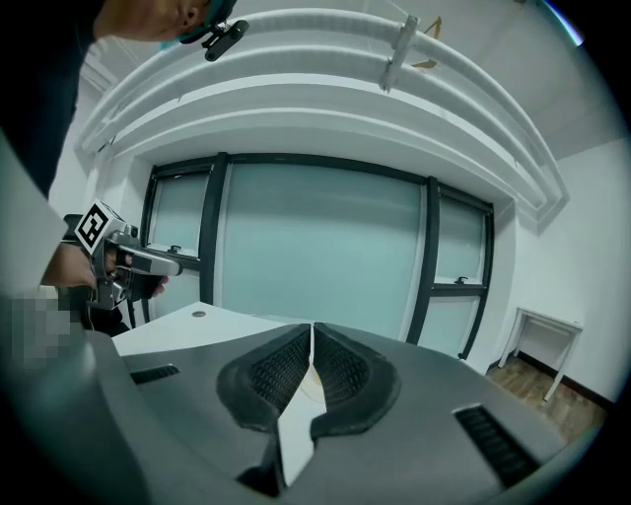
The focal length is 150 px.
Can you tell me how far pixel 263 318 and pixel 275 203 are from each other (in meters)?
0.883

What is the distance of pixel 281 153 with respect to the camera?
987 mm

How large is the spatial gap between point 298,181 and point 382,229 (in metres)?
0.725

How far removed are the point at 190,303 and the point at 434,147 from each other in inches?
88.91

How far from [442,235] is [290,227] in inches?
50.31

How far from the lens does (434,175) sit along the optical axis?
925 millimetres

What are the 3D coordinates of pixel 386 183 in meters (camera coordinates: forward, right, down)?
(1.056, 0.568, -0.530)

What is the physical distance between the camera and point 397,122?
0.710m

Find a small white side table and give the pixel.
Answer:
(551, 319)

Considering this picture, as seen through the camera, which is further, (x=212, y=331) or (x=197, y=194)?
(x=197, y=194)

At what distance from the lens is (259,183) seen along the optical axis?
3.461ft

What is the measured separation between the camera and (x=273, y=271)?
3.533 feet

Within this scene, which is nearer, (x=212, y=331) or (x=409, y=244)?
(x=212, y=331)

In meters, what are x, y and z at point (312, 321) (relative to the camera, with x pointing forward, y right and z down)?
(1.085, -0.024, 0.541)

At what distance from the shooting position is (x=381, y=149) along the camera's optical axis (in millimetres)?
807

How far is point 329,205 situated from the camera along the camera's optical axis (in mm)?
1062

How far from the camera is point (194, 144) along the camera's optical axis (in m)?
0.784

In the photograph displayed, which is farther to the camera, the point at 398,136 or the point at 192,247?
the point at 192,247
